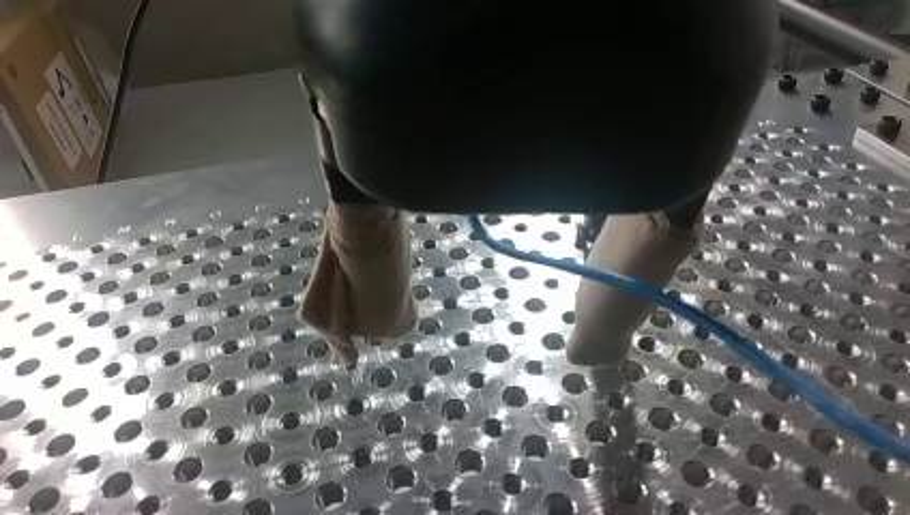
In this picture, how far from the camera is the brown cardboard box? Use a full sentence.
Judging by eye, the brown cardboard box is 1576 mm from the camera.
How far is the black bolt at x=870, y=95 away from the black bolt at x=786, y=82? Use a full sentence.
As the crow flies, the black bolt at x=870, y=95 to the black bolt at x=786, y=82 is 43 mm.
